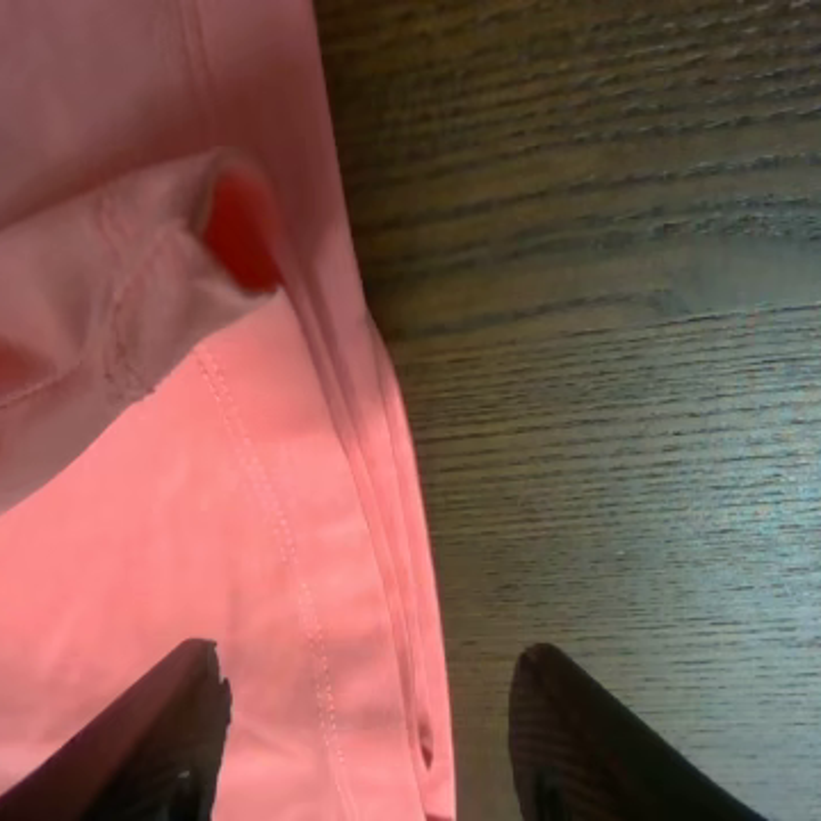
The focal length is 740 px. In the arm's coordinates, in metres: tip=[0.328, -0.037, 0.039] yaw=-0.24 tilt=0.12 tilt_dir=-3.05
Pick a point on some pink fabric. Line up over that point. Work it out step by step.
Pink fabric: at (30, 445)
Where the gripper would land: (396, 479)
Error right in the image ≈ -0.070 m
Error up in the image ≈ 0.003 m
Image right, in the arm's axes = (cos(yaw), sin(yaw)) = (cos(-0.24), sin(-0.24)) = (0.971, -0.238)
Image up, in the arm's axes = (-sin(yaw), cos(yaw)) = (0.238, 0.971)
Move = error right · image right + error up · image up = -0.070 · (0.971, -0.238) + 0.003 · (0.238, 0.971) = (-0.067, 0.020) m
Target = tip + move = (0.328, -0.037) + (-0.067, 0.020) = (0.261, -0.017) m
Length of the move = √((-0.067)² + 0.020²) = 0.070 m
Already lined up (within 0.02 m)? 0.070 ≥ 0.02, so no
